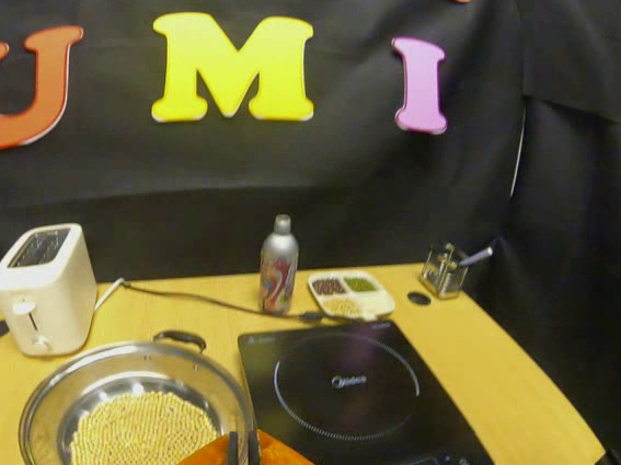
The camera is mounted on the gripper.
Guess how far point (x=309, y=149) is from the lens.
About 76.9 cm.

I need to know: is point (x=158, y=395) nearer the camera than point (x=412, y=236) is? Write 1 for yes and 0 for no.
1

Which is nearer to us in this shot, point (x=484, y=197) or point (x=18, y=251)?
Point (x=18, y=251).

Camera-to-point (x=188, y=170) range?
About 68.6 cm.

Tell me how far into the scene point (x=445, y=178) sits, measured from the camera.
About 92.1 cm.

